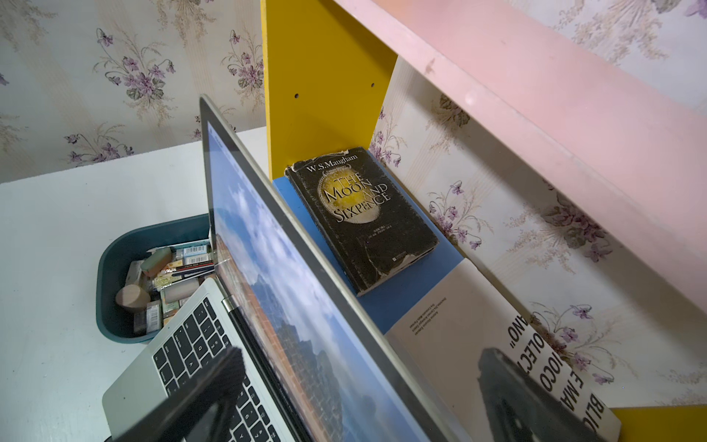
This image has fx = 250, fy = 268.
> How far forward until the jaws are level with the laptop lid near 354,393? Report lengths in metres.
I'd say 0.019 m.
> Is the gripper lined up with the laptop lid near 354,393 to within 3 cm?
no
